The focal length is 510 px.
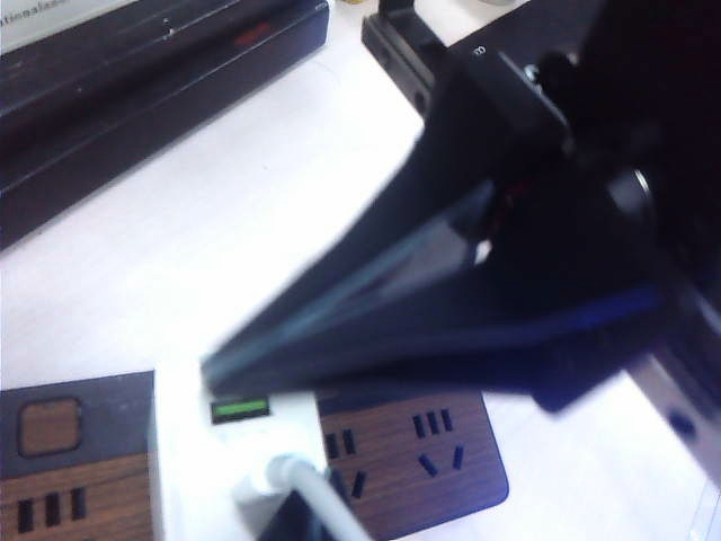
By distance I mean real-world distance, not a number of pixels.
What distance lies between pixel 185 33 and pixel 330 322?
17.2cm

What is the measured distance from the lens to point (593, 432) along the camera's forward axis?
26.5 cm

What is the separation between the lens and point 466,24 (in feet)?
1.180

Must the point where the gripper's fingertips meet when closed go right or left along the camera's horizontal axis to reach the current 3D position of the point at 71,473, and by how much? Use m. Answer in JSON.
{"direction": "left", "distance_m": 0.078}

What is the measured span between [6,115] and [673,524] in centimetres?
34.1

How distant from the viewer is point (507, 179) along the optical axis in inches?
4.16

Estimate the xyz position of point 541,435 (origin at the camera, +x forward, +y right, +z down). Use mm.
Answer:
(252, 84, 80)

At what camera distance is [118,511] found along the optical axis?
0.494ft

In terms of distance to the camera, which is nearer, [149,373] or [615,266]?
[615,266]

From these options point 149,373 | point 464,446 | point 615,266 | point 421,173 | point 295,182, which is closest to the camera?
point 615,266

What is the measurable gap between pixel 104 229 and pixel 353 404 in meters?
0.125

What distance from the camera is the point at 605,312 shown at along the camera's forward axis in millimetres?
92

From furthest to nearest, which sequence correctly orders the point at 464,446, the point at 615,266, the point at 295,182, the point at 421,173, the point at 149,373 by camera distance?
the point at 295,182, the point at 464,446, the point at 149,373, the point at 421,173, the point at 615,266

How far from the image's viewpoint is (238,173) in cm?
24.6

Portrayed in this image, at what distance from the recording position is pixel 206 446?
0.102 meters

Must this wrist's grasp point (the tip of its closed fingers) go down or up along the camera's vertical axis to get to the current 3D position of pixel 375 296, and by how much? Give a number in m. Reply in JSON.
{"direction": "up", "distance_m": 0.033}

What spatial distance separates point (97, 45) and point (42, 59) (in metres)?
0.020

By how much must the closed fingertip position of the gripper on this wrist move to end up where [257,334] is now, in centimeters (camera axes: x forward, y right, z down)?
(0.1, -1.2, -2.6)

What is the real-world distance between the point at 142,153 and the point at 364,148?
11.3cm

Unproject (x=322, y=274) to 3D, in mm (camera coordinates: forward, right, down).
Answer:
(101, -9, 0)

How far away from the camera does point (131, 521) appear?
0.151m

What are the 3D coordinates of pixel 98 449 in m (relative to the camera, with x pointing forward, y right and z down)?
(0.155, -0.082, 0.053)

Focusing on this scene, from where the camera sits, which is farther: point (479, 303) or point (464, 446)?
point (464, 446)

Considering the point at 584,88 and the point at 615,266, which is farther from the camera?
the point at 584,88

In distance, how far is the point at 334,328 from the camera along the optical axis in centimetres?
9.7

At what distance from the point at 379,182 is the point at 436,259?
0.168 meters

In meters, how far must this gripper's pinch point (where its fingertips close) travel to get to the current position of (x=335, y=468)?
0.089
